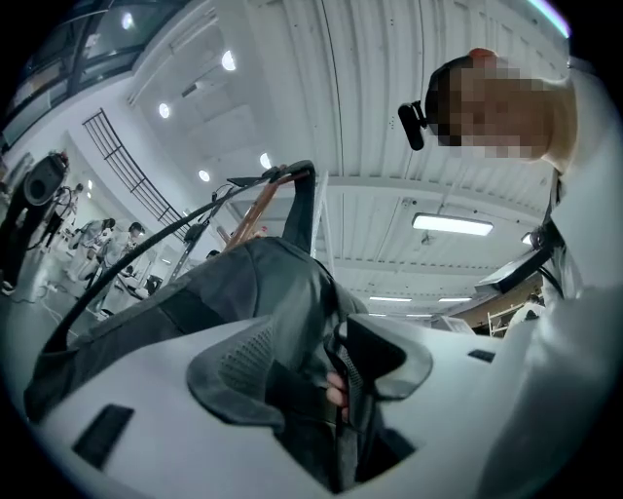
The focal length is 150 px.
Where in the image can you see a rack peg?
[256, 204]

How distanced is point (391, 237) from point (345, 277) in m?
1.843

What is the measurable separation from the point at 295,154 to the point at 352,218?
46.49 inches

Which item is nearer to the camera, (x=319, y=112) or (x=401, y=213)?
(x=319, y=112)

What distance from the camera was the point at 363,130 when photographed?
3.615ft

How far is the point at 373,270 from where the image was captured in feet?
9.696

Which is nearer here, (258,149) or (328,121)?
(328,121)

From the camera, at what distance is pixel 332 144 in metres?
1.287

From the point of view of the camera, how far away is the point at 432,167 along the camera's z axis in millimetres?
1178

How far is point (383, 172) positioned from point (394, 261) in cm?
202.7

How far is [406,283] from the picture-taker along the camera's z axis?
344.4 cm

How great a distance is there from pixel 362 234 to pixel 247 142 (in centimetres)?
209.0

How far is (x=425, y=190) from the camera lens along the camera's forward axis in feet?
4.146

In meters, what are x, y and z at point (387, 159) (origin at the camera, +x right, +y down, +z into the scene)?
(0.789, -0.906, 1.274)

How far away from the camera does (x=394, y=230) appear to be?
209.4cm

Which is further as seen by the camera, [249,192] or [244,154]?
[244,154]

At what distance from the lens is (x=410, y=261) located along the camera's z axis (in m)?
2.717

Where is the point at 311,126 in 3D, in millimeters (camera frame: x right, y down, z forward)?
(11, -1146, 1156)
